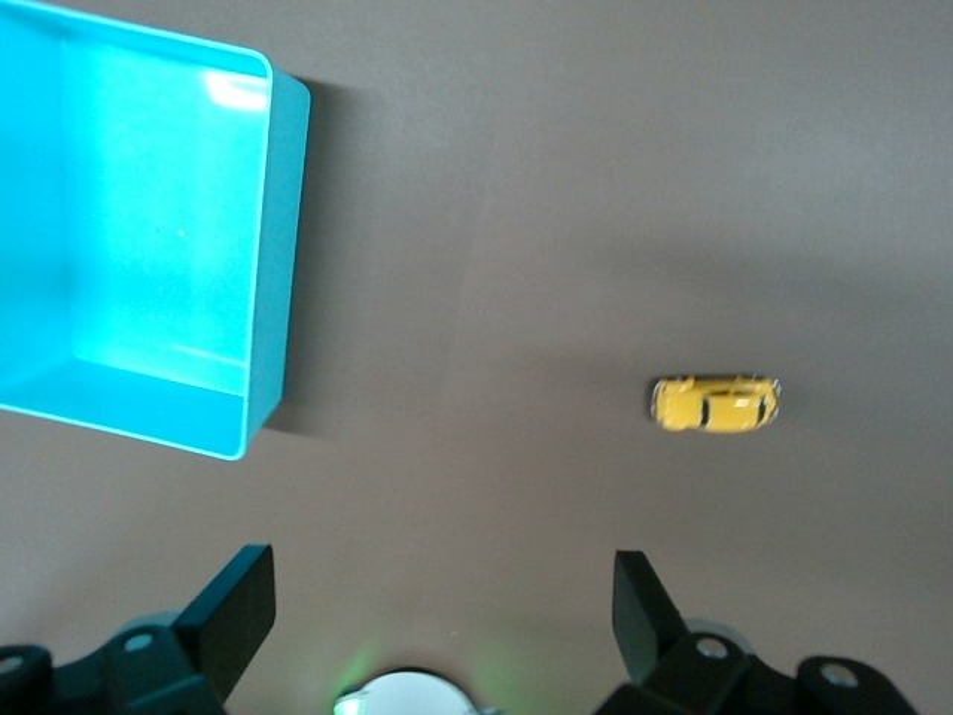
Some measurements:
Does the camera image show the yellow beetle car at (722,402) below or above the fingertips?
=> above
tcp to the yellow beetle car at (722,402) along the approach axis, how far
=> approx. 34.5 cm
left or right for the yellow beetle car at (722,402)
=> right
